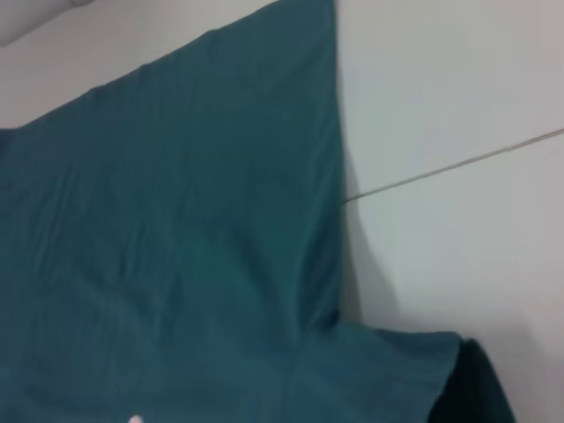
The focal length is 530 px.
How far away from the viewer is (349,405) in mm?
330

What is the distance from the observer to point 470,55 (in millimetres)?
441

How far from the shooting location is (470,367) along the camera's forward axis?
31.1 centimetres

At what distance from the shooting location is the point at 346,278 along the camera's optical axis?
385 millimetres

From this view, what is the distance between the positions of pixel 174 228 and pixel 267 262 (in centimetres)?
12.3

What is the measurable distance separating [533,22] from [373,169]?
0.172m

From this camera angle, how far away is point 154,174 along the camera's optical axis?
0.567 metres

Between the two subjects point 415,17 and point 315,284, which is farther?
point 415,17

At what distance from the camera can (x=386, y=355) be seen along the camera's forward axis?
1.119 ft

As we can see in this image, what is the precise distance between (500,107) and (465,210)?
9.0 centimetres

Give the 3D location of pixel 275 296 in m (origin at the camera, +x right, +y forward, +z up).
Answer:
(-0.009, 0.406, -0.064)

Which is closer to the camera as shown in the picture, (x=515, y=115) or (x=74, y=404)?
(x=515, y=115)

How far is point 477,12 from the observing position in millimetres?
463

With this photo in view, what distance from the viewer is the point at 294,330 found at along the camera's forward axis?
0.378m

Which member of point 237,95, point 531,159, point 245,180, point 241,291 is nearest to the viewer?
point 531,159

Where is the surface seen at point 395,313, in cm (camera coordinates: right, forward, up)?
(7.1, 35.4, -6.6)

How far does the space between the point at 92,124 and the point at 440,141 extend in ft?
1.527

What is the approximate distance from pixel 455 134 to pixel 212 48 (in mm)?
350

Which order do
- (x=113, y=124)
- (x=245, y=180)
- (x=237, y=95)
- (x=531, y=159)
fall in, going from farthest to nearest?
(x=113, y=124) > (x=237, y=95) > (x=245, y=180) > (x=531, y=159)

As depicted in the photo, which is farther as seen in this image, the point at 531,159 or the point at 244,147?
the point at 244,147

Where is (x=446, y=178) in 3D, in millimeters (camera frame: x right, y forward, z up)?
(116, 390, 25)

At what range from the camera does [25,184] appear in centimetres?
69.3

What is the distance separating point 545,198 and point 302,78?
0.267m
